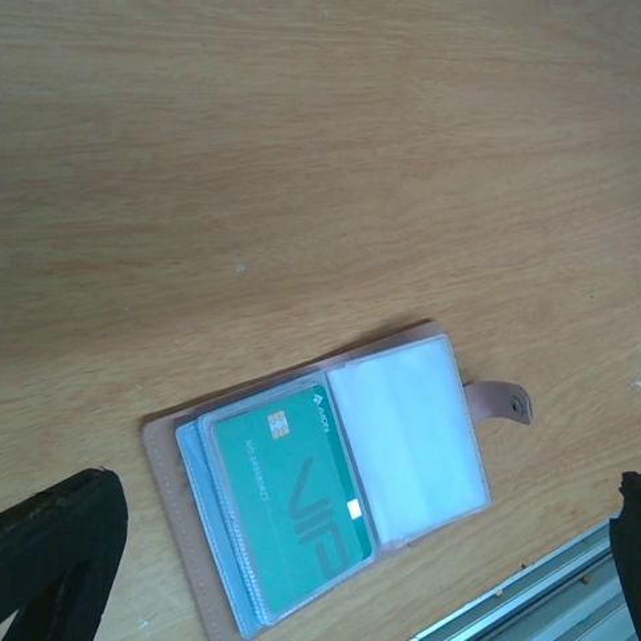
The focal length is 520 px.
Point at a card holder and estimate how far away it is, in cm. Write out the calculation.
Location: (378, 414)
Edges: (176, 537), (529, 411)
Size in pixels = √((529 − 176)² + (537 − 411)²) = 375 px
True size ≈ 17.2 cm
Depth = focal length × true size ÷ size in pixels = 520 × 17.2 ÷ 375 = 23.9 cm
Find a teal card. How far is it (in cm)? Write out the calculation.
Location: (298, 506)
Edges: (266, 404), (322, 585)
Size in pixels = √((322 − 266)² + (585 − 404)²) = 189 px
True size ≈ 8.5 cm
Depth = focal length × true size ÷ size in pixels = 520 × 8.5 ÷ 189 = 23.4 cm
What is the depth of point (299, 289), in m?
0.25
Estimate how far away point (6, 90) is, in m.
0.20
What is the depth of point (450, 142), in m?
0.31
